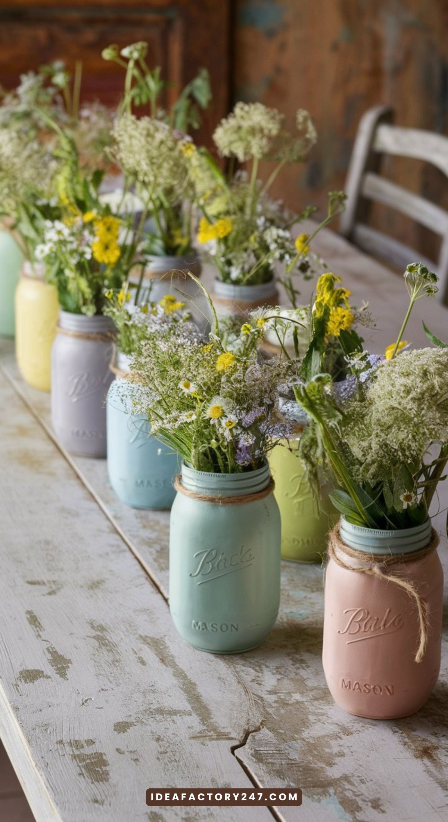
<question>am i right that the pink mason jar at x=383, y=619 is further from camera than the spot at pixel x=238, y=129
1) No
2) Yes</question>
<answer>1</answer>
<question>Report the depth value at the light blue mason jar at x=225, y=560.
1) 3.5 m
2) 5.6 m
3) 2.2 m
4) 1.4 m</question>
<answer>4</answer>
<question>Is the camera more than 0.8 m away from the pale yellow mason jar at x=34, y=325?
1) Yes
2) No</question>
<answer>1</answer>
<question>Tell me how far into the scene the wildflower bouquet at x=157, y=147 sits, measured from the camera.
1) 1.7 m
2) 3.3 m
3) 0.9 m</question>
<answer>1</answer>
<question>How distant is the pink mason jar at x=383, y=619 from the lavender mason jar at x=82, y=381?
1) 0.6 m
2) 1.0 m
3) 1.8 m
4) 3.2 m</question>
<answer>1</answer>
<question>Which is at a greater distance from the camera, the spot at pixel x=236, y=359 or the lavender mason jar at x=82, y=381?
1) the lavender mason jar at x=82, y=381
2) the spot at pixel x=236, y=359</question>
<answer>1</answer>
<question>How far is the spot at pixel x=205, y=523 from where the picture was taken?
1) 0.8 m
2) 2.4 m
3) 0.5 m
4) 1.4 m</question>
<answer>4</answer>
<question>Could you estimate how far the spot at pixel x=97, y=603 is from the camera?
1) 0.7 m
2) 1.0 m
3) 0.4 m
4) 1.5 m</question>
<answer>4</answer>
